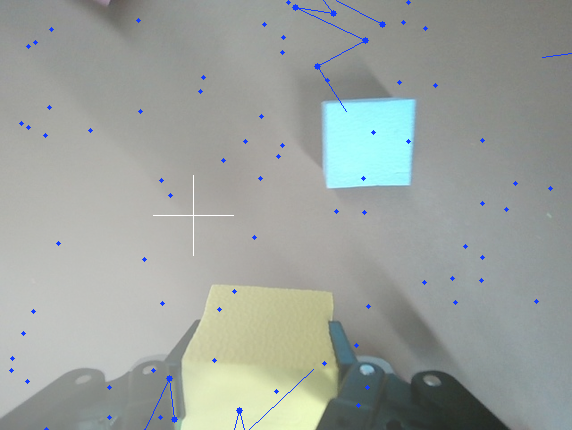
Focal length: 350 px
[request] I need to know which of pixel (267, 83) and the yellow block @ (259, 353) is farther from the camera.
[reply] From the camera's viewpoint, the farther of pixel (267, 83) and the yellow block @ (259, 353) is pixel (267, 83).
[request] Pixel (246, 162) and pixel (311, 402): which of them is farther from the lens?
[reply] Depth comparison of pixel (246, 162) and pixel (311, 402): the farther is pixel (246, 162).
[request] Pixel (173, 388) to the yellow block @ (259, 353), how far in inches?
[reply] The 3D distance between pixel (173, 388) and the yellow block @ (259, 353) comes to 1.2 inches.
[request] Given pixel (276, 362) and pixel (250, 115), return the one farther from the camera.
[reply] Of pixel (276, 362) and pixel (250, 115), the one farther from the camera is pixel (250, 115).
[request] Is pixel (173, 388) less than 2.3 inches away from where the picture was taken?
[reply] No
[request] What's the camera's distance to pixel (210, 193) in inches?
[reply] In this image, the depth of pixel (210, 193) is roughly 12.7 inches.
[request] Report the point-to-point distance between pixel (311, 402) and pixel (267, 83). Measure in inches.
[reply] The distance separating pixel (311, 402) and pixel (267, 83) is roughly 9.6 inches.
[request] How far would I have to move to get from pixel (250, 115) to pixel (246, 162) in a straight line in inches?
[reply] Pixel (250, 115) and pixel (246, 162) sit about 1.6 inches from each other.
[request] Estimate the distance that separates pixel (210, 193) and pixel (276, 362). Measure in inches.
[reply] Between pixel (210, 193) and pixel (276, 362), the distance is 9.0 inches.
